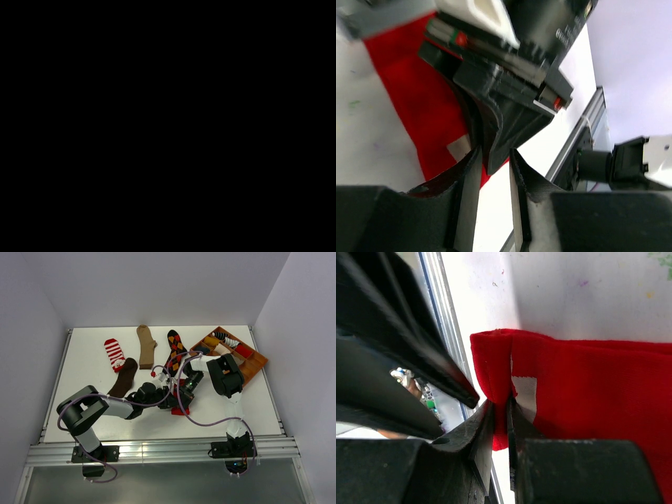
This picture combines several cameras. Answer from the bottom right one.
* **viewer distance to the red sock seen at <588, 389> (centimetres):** 8.9
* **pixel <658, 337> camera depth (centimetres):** 6.5
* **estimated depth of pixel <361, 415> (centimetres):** 7.3
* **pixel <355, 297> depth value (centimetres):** 6.0
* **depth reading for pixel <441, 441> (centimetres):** 7.4
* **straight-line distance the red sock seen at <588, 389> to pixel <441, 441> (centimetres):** 6.3
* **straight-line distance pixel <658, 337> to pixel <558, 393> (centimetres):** 4.9
